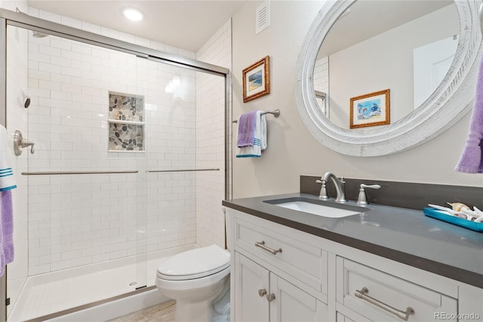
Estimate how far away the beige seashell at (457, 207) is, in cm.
78.3
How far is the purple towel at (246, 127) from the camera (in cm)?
178.3
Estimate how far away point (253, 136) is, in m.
1.75
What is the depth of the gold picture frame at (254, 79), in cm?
191.5
